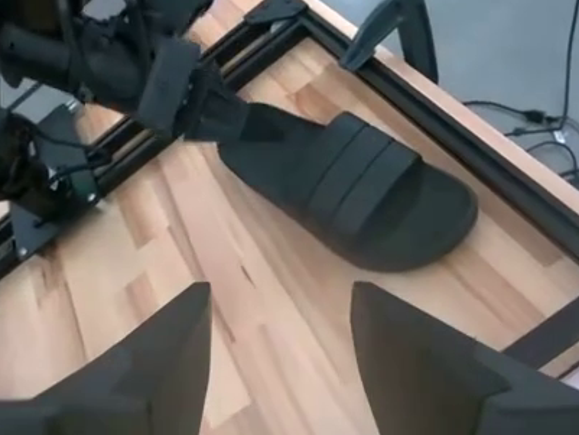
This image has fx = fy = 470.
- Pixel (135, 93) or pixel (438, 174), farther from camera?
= pixel (438, 174)
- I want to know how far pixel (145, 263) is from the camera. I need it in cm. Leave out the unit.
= 48.0
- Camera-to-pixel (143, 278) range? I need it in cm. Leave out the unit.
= 47.2
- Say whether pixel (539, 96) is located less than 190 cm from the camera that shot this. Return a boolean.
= True
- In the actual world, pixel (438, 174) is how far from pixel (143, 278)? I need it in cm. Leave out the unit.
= 29.7
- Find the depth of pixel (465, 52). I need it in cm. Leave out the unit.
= 150.8
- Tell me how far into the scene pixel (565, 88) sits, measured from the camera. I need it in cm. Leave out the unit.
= 132.6
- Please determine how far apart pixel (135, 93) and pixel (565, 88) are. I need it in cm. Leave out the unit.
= 134.1
